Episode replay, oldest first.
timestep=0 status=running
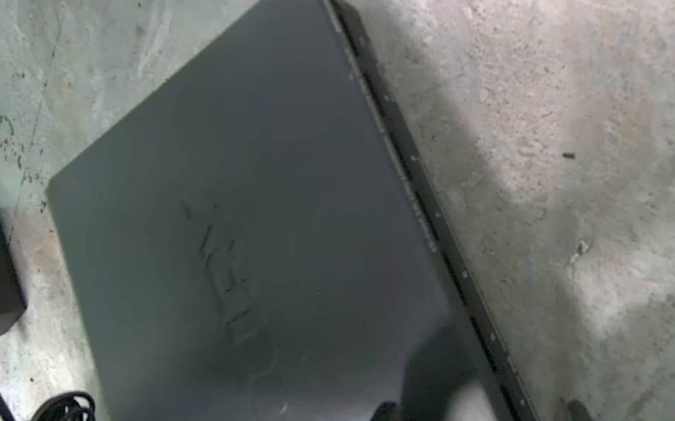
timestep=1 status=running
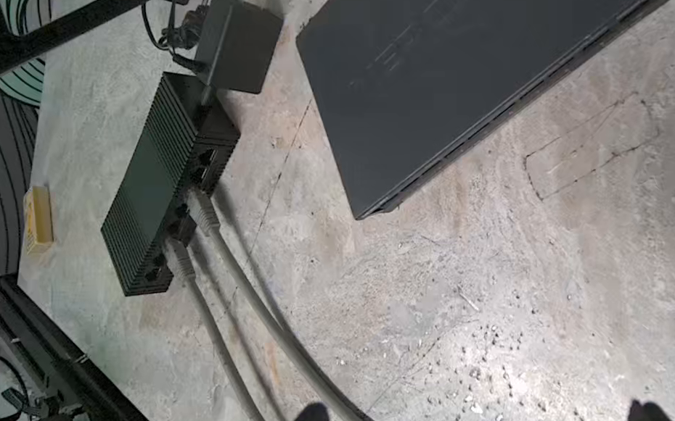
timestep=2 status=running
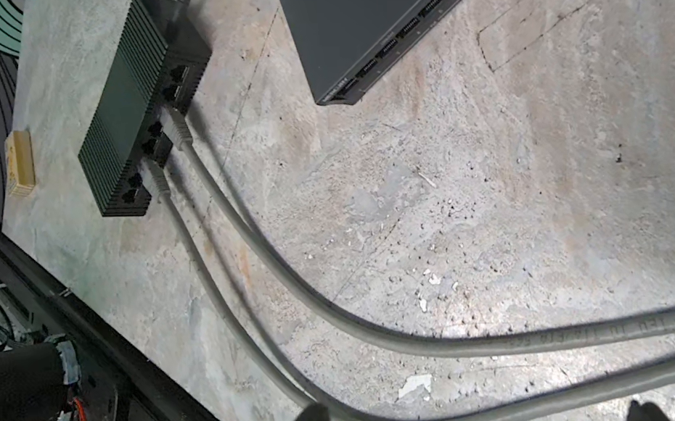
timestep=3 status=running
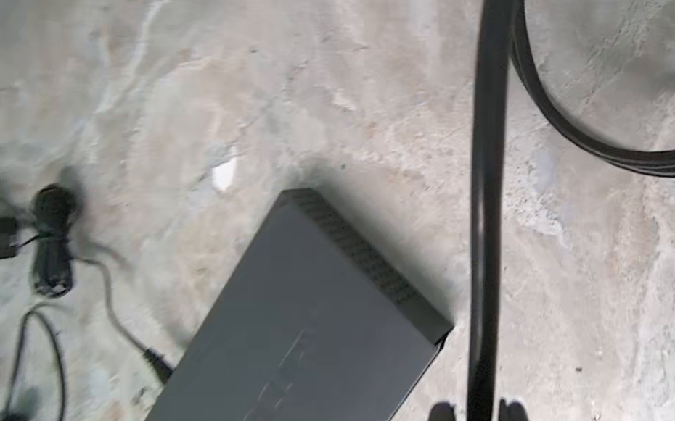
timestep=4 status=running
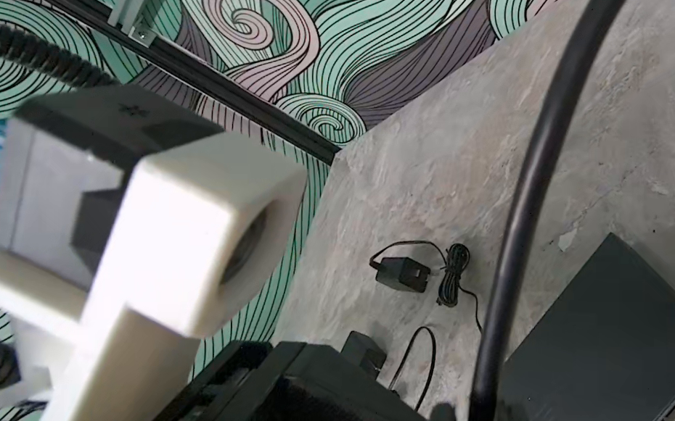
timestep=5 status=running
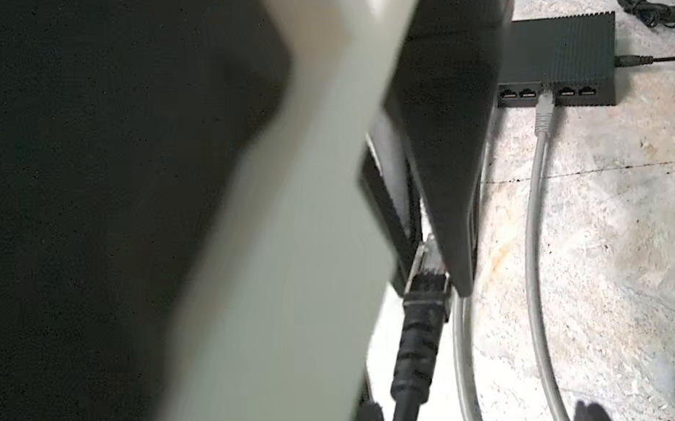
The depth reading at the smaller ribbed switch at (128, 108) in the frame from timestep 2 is 38.8 centimetres.
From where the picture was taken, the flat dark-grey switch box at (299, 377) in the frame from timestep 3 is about 25.1 centimetres away.
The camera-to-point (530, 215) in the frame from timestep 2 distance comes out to 18.3 centimetres.
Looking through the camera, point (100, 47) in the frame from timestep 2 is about 49.6 centimetres away.
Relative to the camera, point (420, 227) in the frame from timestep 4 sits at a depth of 58.3 centimetres.
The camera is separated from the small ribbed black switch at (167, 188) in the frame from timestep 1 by 37.1 centimetres.
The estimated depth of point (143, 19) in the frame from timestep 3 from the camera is 33.3 centimetres.
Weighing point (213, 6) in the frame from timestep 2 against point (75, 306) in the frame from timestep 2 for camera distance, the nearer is point (213, 6) in the frame from timestep 2.
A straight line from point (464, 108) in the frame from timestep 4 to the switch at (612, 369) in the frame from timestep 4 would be 39.8 centimetres long.
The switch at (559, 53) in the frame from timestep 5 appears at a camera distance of 32.1 centimetres.
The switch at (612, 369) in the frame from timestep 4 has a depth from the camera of 27.1 centimetres.
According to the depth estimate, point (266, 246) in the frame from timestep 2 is 31.7 centimetres from the camera.
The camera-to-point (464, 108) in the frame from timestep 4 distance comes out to 60.7 centimetres.
